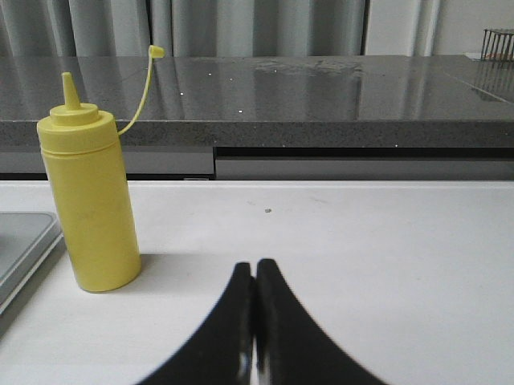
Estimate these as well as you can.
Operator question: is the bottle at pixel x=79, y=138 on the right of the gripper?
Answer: no
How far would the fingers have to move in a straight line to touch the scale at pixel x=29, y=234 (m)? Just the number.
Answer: 0.373
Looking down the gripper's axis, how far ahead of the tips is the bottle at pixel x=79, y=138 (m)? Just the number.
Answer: 0.206
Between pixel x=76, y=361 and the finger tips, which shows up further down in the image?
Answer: pixel x=76, y=361
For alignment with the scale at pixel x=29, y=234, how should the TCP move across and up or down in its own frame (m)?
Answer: 0.235 left; 0.121 down
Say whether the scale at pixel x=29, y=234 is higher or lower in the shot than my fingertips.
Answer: higher
